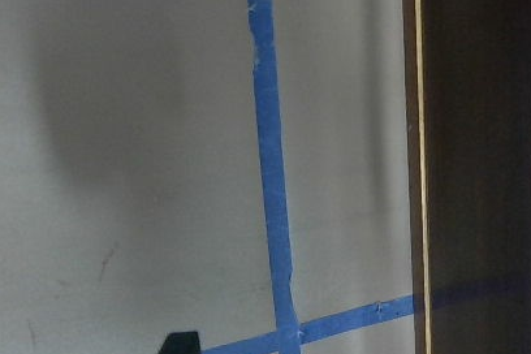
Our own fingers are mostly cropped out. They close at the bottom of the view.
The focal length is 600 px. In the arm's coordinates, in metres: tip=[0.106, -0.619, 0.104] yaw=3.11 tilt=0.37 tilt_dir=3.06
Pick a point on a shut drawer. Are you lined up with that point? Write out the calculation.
Shut drawer: at (487, 72)
Where the gripper would land: (274, 230)
Gap right in the picture: about 0.061 m
Gap up in the picture: about 0.069 m
Picture right, in the arm's axes = (cos(yaw), sin(yaw)) = (cos(3.11), sin(3.11)) = (-1.000, 0.032)
Picture up, in the arm's axes = (-sin(yaw), cos(yaw)) = (-0.032, -1.000)
Move = gap right * picture right + gap up * picture up = 0.061 * (-1.000, 0.032) + 0.069 * (-0.032, -1.000) = (-0.063, -0.067) m
Target = tip + move = (0.106, -0.619) + (-0.063, -0.067) = (0.043, -0.686) m
Length of the move = sqrt((-0.063)^2 + (-0.067)^2) = 0.092 m
Lined up (within 0.02 m)? 0.092 >= 0.02, so no
